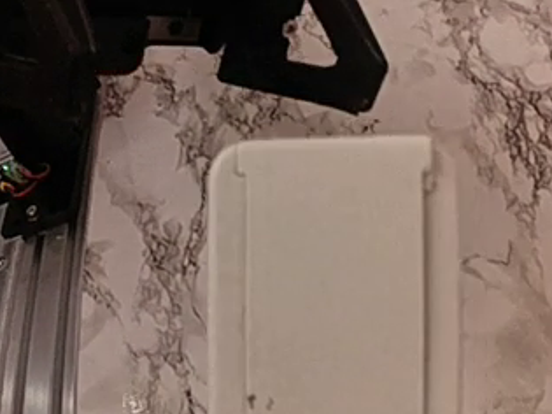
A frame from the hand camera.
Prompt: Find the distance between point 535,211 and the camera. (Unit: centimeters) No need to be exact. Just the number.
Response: 33

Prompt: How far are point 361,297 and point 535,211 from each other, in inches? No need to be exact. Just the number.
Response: 11

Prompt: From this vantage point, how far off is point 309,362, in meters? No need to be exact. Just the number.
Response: 0.08

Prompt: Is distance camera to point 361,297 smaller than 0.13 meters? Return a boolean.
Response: True

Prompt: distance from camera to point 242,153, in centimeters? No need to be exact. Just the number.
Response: 9

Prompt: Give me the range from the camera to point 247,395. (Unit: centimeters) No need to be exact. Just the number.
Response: 8

